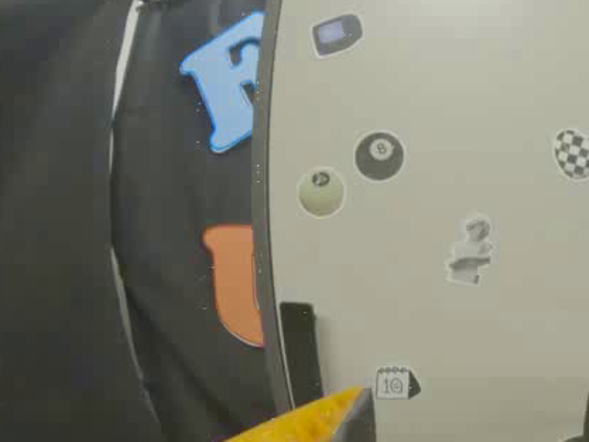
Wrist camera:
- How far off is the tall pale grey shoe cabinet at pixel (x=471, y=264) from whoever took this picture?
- Approximately 344 mm.
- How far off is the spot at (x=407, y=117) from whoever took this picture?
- Approximately 362 mm.
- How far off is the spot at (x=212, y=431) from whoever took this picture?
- Approximately 900 mm.
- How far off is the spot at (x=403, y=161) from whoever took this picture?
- Approximately 364 mm.
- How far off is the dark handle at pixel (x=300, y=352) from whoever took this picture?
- Approximately 399 mm.
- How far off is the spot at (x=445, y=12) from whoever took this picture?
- Approximately 345 mm.
